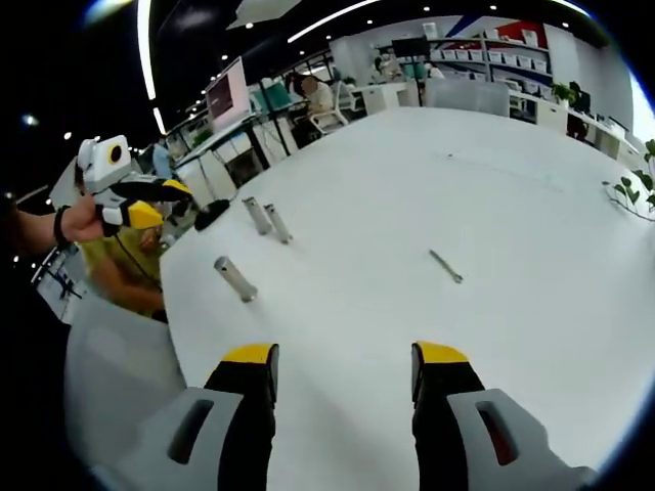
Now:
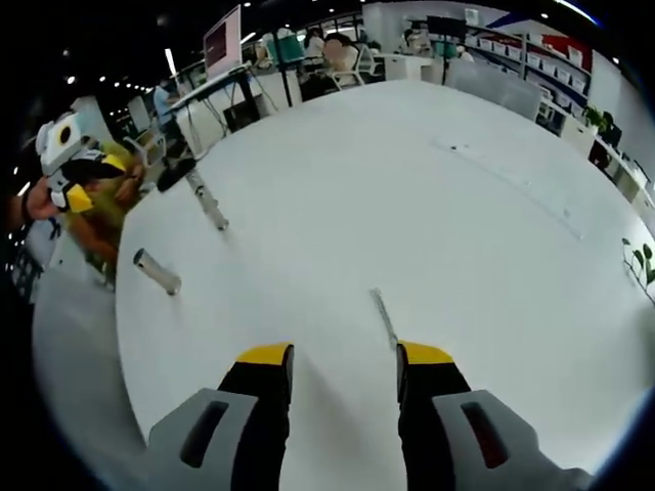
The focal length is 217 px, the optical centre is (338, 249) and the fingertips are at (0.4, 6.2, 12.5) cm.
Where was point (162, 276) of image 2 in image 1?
[242, 281]
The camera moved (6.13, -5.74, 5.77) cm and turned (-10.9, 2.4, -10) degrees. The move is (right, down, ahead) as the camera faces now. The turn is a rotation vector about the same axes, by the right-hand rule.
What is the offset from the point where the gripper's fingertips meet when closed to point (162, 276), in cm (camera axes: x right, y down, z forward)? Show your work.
Match in image 1: (242, 281)
Lens distortion: too large to triangulate
Estimated depth ≈ 16.8 cm
Right of the camera ≈ -18.2 cm
Down from the camera ≈ 2.8 cm
From the fingertips = (right, down, depth) - fingertips = (-18.2, 2.8, 16.8) - (0.4, 6.2, 12.5) = (-18.6, -3.4, 4.3) cm
Between the fingers? no
